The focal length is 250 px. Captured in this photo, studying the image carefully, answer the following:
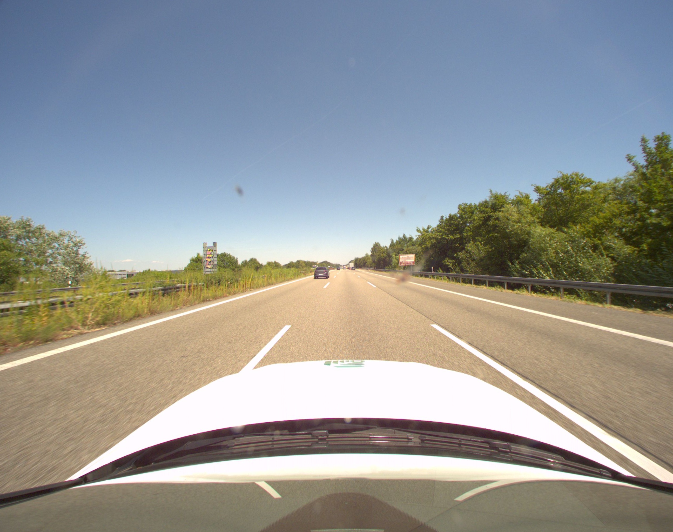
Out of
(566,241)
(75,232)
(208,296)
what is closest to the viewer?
(208,296)

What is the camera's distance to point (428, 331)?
5.77 m

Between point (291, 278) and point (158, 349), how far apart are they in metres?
27.0

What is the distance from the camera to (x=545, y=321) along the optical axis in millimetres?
6563

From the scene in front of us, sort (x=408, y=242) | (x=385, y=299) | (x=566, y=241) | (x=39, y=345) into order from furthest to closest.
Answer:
(x=408, y=242), (x=566, y=241), (x=385, y=299), (x=39, y=345)

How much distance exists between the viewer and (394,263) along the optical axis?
62801 millimetres

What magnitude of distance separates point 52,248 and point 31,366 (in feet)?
143

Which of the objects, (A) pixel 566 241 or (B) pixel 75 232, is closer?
(A) pixel 566 241

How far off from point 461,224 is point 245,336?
3164 centimetres

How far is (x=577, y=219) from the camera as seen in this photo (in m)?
18.0

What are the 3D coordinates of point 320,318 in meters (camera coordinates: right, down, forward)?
(-0.60, 1.56, 7.42)

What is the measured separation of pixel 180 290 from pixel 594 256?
24096 millimetres

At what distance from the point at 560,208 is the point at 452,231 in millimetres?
13513

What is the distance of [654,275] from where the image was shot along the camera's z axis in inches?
391

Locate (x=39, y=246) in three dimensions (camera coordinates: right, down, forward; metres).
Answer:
(-35.86, -2.10, 29.89)

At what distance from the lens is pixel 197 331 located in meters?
6.07

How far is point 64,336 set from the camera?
18.9 ft

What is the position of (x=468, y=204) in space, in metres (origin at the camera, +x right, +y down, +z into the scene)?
(16.79, -7.80, 33.38)

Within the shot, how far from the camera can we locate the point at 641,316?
709 cm

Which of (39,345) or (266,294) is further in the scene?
(266,294)

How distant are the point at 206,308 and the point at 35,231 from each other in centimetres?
3782

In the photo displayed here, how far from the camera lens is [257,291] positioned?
16.0 meters

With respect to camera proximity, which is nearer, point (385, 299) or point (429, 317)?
point (429, 317)
